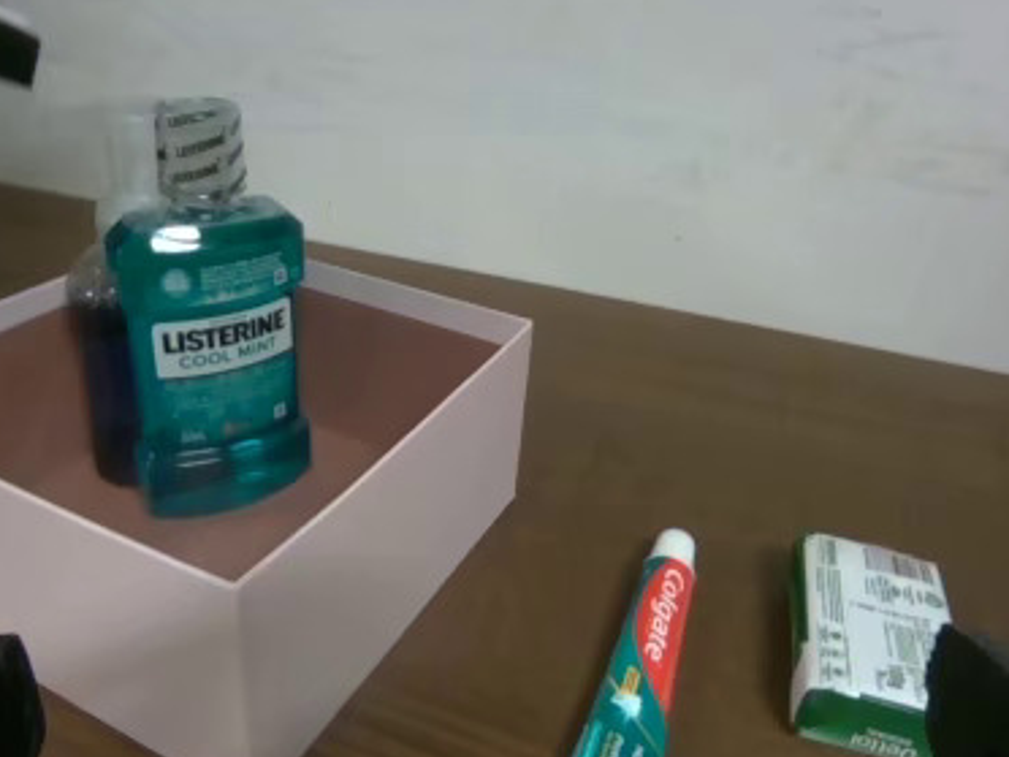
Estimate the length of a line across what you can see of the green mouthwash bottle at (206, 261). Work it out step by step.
Real span: about 16.8 cm
Opposite edges: (183, 101), (242, 503)
Span in pixels = sqrt((242 - 183)^2 + (503 - 101)^2) = 406 px
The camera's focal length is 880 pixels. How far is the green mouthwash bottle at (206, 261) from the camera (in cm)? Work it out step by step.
Depth = focal length * real span / span in pixels = 880 * 16.8 / 406 = 36.4 cm
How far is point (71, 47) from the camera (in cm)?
69.9
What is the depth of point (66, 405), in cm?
40.2
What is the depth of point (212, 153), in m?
0.332
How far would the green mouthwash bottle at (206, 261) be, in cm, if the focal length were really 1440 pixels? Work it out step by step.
Depth = focal length * real span / span in pixels = 1440 * 16.8 / 406 = 59.6 cm
